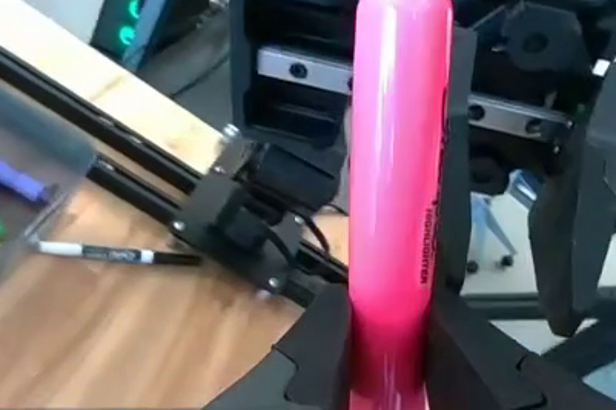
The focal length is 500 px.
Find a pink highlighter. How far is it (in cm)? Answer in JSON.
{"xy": [403, 31], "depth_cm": 8.7}
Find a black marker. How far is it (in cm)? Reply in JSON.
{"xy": [56, 247], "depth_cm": 40.8}
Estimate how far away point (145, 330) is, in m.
0.413
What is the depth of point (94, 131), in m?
0.498
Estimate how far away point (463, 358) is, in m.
0.074
